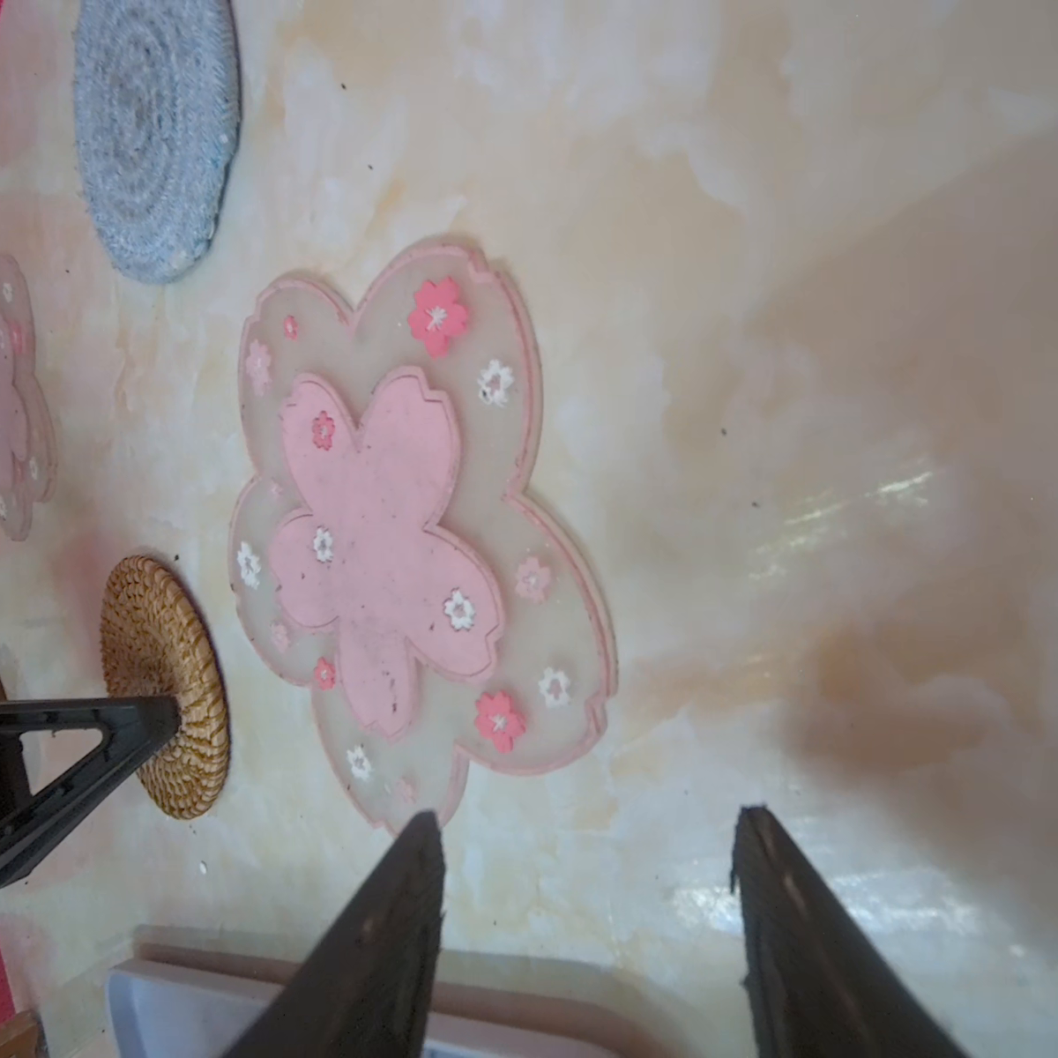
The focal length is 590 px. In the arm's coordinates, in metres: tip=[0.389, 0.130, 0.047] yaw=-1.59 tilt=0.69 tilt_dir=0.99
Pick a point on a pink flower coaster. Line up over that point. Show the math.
Pink flower coaster: at (412, 582)
Where the gripper would land: (672, 753)
Error right in the image ≈ -0.076 m
Error up in the image ≈ 0.024 m
Image right, in the arm's axes = (cos(yaw), sin(yaw)) = (cos(-1.59), sin(-1.59)) = (-0.019, -1.000)
Image up, in the arm's axes = (-sin(yaw), cos(yaw)) = (1.000, -0.019)
Move = error right · image right + error up · image up = -0.076 · (-0.019, -1.000) + 0.024 · (1.000, -0.019) = (0.025, 0.076) m
New position = tip + move = (0.389, 0.130) + (0.025, 0.076) = (0.414, 0.206) m
Distance to move = √(0.025² + 0.076²) = 0.080 m
Lined up already (within 0.02 m)? 0.080 ≥ 0.02, so no
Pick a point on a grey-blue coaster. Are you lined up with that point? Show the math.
Grey-blue coaster: at (152, 49)
Where the gripper would land: (672, 753)
Error right in the image ≈ -0.180 m
Error up in the image ≈ 0.174 m
Image right, in the arm's axes = (cos(yaw), sin(yaw)) = (cos(-1.59), sin(-1.59)) = (-0.019, -1.000)
Image up, in the arm's axes = (-sin(yaw), cos(yaw)) = (1.000, -0.019)
Move = error right · image right + error up · image up = -0.180 · (-0.019, -1.000) + 0.174 · (1.000, -0.019) = (0.177, 0.177) m
New position = tip + move = (0.389, 0.130) + (0.177, 0.177) = (0.566, 0.307) m
Distance to move = √(0.177² + 0.177²) = 0.250 m
Lined up (within 0.02 m)? 0.250 ≥ 0.02, so no
